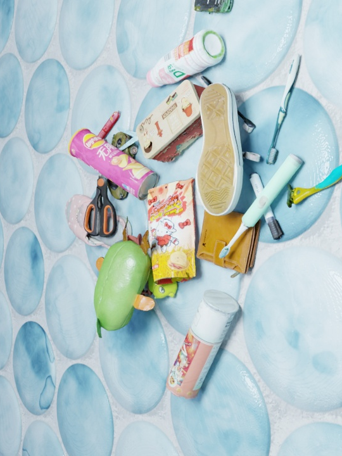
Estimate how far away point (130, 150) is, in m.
1.325
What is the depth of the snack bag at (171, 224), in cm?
118.4
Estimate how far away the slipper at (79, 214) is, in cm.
141.9
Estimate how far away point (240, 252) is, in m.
1.071
